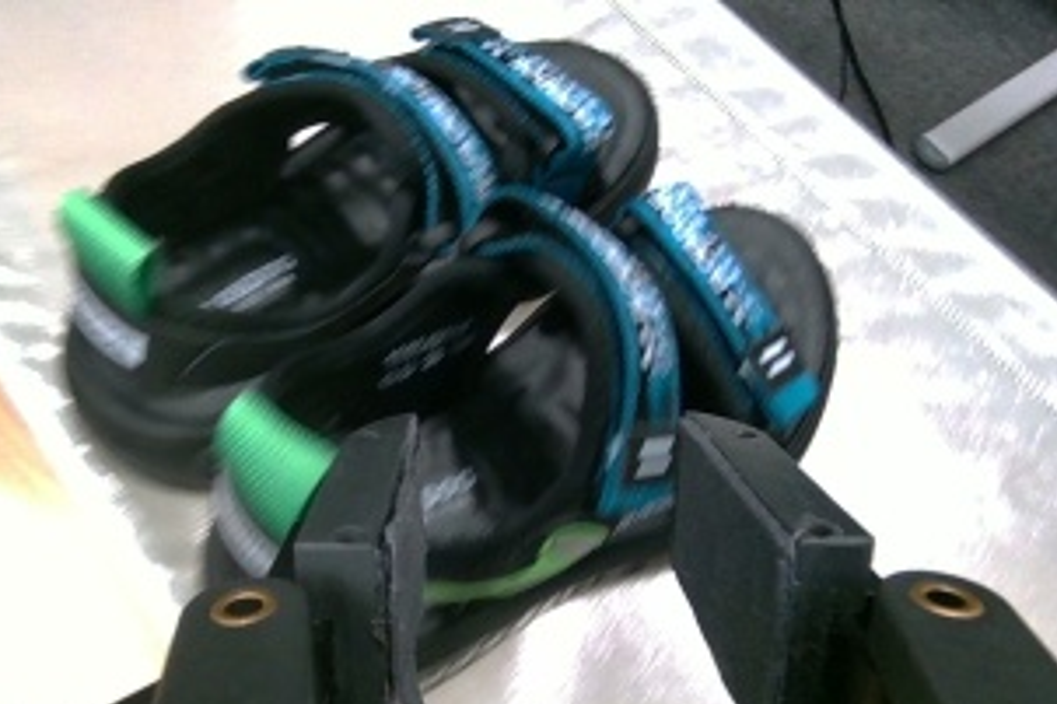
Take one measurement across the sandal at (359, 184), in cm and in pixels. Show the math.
True size ≈ 17.7 cm
Endpoints: (67, 381), (570, 43)
Size in the image = √((570 - 67)² + (381 - 43)²) = 606 px
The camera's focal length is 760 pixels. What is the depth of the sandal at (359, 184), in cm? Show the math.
Distance from the camera = focal length × true size / size in the image = 760 × 17.7 / 606 = 22.2 cm
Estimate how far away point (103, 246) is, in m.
0.140
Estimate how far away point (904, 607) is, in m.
0.064
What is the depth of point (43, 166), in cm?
24.6
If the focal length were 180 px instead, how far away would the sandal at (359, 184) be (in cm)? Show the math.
Distance from the camera = focal length × true size / size in the image = 180 × 17.7 / 606 = 5.3 cm
